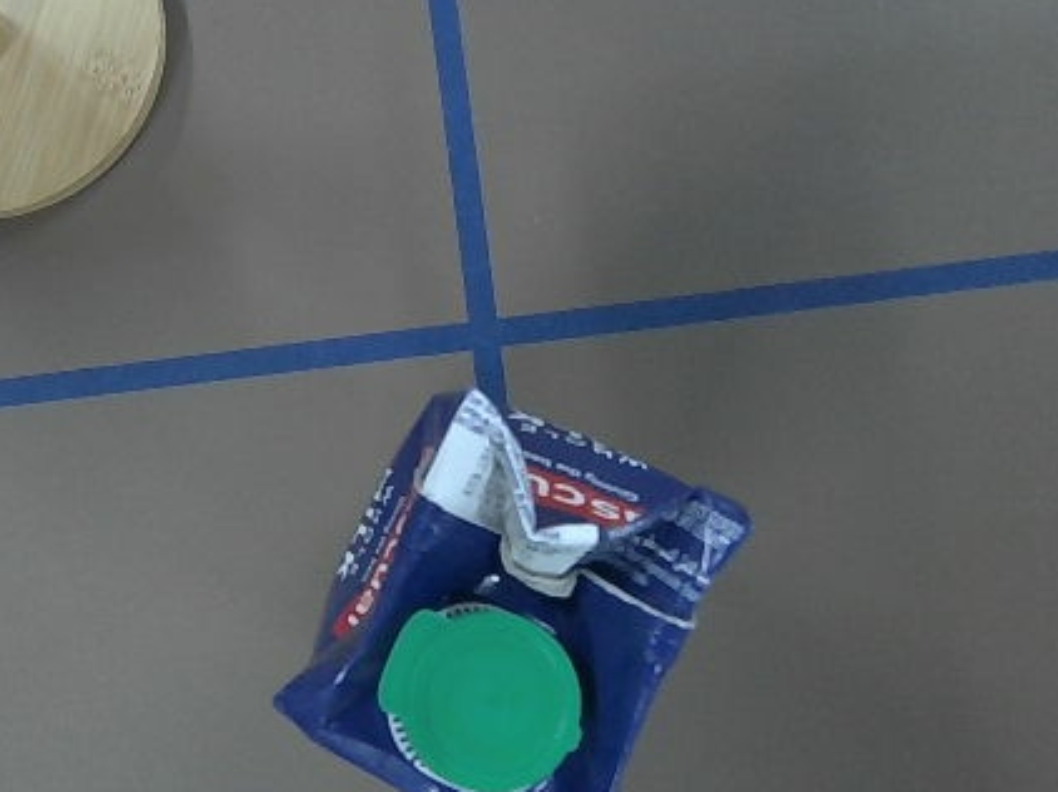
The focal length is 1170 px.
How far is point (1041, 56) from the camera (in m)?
0.404
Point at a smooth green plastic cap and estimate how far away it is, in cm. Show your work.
Pixel: (480, 690)
Endpoints: (379, 701), (580, 701)
Apparent span = 580 - 379 = 201 px
Actual span ≈ 3.5 cm
Distance = focal length × actual span / apparent span = 1170 × 3.5 / 201 = 20.4 cm
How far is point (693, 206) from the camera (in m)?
0.405
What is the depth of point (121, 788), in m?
0.396
